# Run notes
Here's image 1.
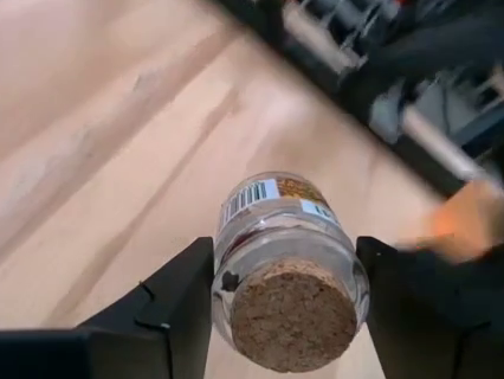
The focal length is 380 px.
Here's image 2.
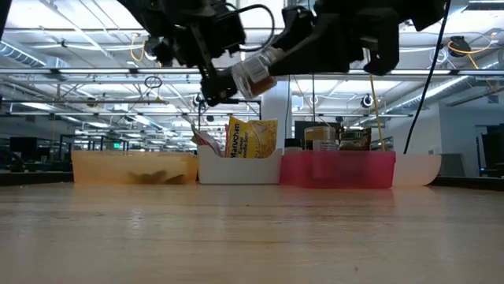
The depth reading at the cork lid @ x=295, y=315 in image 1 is 8.4 cm.
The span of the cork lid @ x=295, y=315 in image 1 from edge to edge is 2.7 cm.
